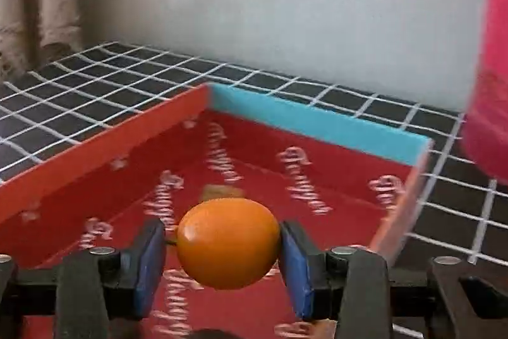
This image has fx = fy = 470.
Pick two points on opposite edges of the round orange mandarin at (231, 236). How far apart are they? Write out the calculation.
True size ~ 2.7 cm
Opposite edges: (196, 280), (259, 203)
Size in the image = sqrt((259 - 196)**2 + (280 - 203)**2) = 99 px
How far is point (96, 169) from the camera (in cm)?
26.3
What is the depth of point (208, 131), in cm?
34.4
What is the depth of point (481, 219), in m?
0.269
